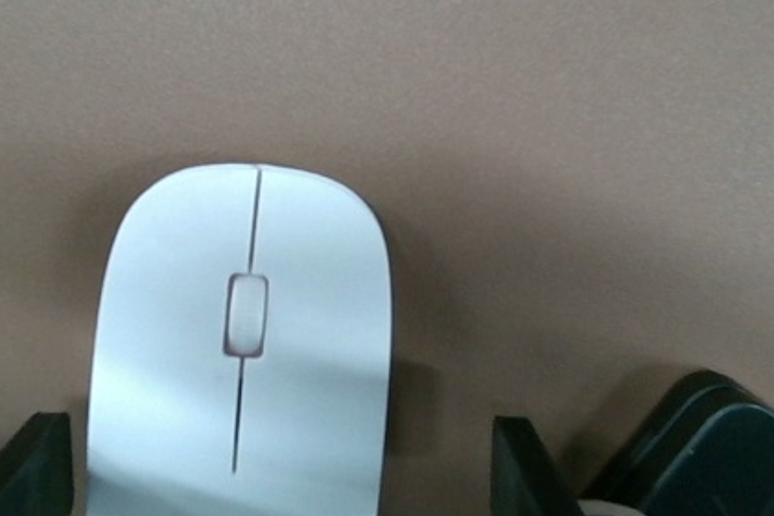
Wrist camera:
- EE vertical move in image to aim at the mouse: up
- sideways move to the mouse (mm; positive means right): -7
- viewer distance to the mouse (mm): 141
